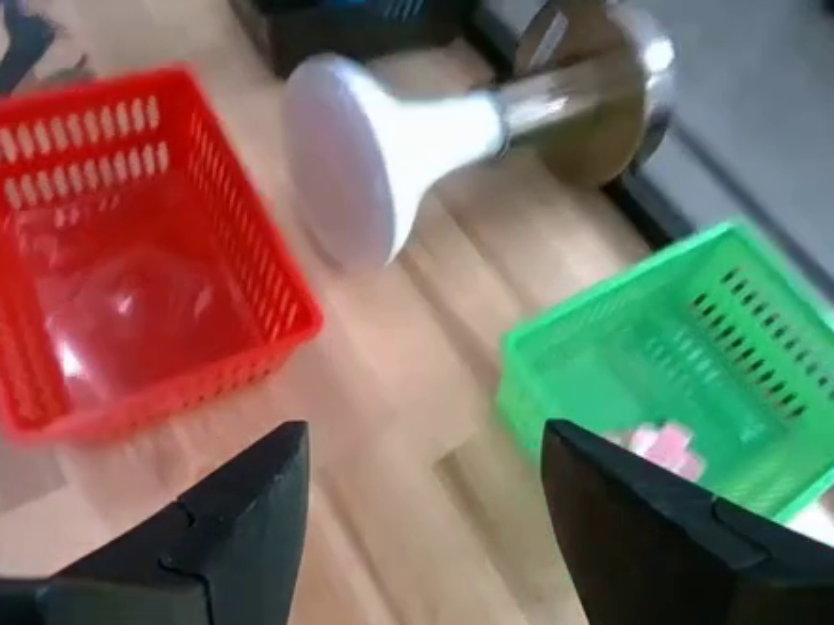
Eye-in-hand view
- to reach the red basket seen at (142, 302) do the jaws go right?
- no
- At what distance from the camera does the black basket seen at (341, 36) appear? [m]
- 0.353 meters
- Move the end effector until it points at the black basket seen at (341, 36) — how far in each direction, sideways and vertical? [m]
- left by 0.032 meters, up by 0.096 meters
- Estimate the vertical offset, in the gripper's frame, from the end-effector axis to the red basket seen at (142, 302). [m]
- down by 0.028 meters
